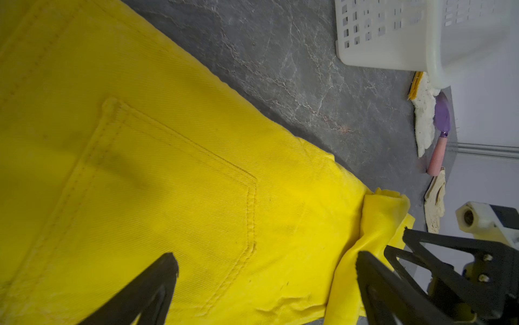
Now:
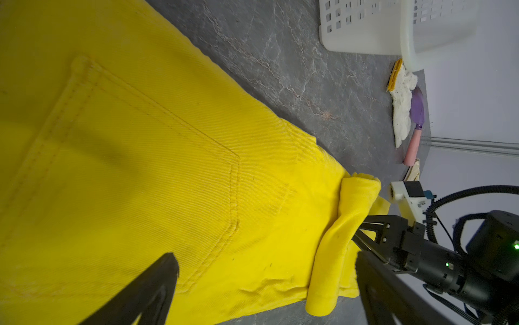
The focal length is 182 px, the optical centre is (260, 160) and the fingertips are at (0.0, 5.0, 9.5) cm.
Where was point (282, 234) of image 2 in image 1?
[299, 254]
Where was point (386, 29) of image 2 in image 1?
[410, 46]
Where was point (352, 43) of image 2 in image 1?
[372, 58]
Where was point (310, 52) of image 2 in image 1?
[326, 67]
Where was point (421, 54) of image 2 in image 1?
[448, 68]
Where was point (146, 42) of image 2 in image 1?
[168, 77]
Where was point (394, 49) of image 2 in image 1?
[419, 66]
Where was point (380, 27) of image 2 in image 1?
[403, 44]
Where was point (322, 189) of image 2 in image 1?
[341, 207]
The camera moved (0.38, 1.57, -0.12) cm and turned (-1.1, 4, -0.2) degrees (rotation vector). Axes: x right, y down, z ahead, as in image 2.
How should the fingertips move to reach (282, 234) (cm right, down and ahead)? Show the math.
Match in image 1: (299, 254)
Lens distortion: small, but non-square pixels can throw off triangulation
Depth by eye ≈ 22.5 cm
Right of the camera ≈ 2.7 cm
Down from the camera ≈ 8.6 cm
From the fingertips = (right, down, depth) − fingertips = (2.7, 8.6, 22.5) − (0.0, 5.0, 9.5) = (2.7, 3.6, 13.0) cm
Would the fingertips close on that exact spot? no
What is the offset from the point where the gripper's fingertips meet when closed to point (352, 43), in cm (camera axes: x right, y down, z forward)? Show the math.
Match in image 1: (372, 58)
Lens distortion: small
Corrected for the turn = (372, 58) rotated by (1.1, -4, 0.2) degrees = (357, 58)
Parallax in y = 58 − 43 = 15 px
Pixels from centre = 58 − 160 = -102 px
Depth = (focal length × move down − pixels from centre × move ahead) ÷ parallax = (182 × 1.57 − (-102) × (-0.12)) ÷ 15 = (285.74 − 12.24) ÷ 15 = 273.5 ÷ 15 = 18.2 cm
Right of the camera ≈ 9.2 cm
Down from the camera ≈ -10.9 cm
From the fingertips = (right, down, depth) − fingertips = (9.2, -10.9, 18.2) − (0.0, 5.0, 9.5) = (9.2, -15.9, 8.7) cm
Would the fingertips close on that exact spot? no
